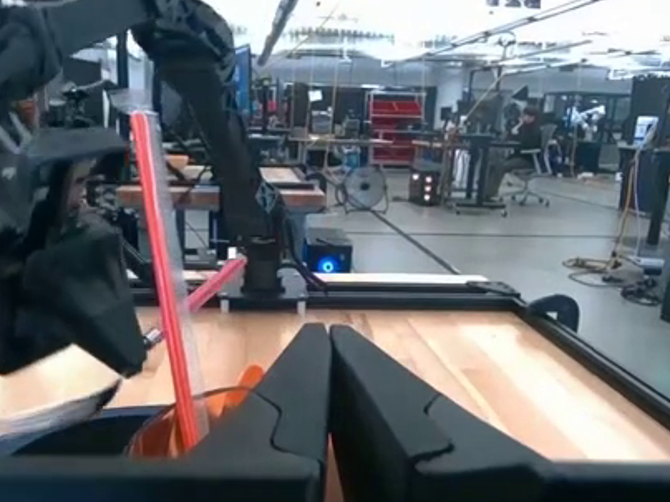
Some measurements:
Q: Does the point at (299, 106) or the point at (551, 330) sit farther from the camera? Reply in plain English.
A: The farther one is the point at (299, 106).
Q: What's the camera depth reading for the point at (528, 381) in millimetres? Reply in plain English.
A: Roughly 599 mm.
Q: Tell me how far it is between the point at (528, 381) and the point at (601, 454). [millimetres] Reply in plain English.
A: Roughly 130 mm in a straight line.
